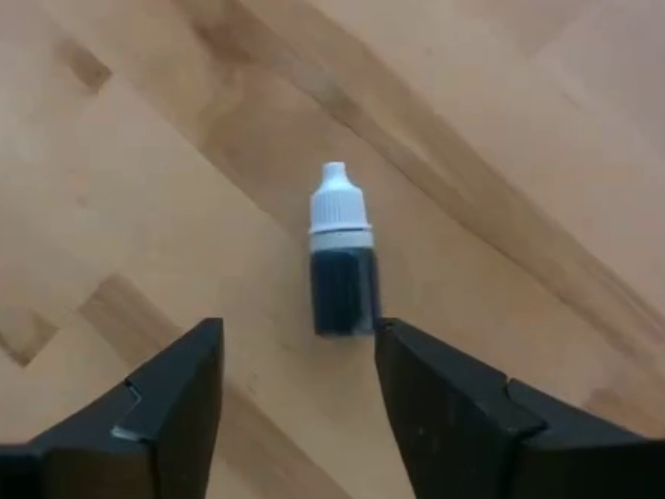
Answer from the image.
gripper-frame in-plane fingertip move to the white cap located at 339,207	Right by 1.0 cm, then up by 2.2 cm.
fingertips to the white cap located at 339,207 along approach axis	3.7 cm.
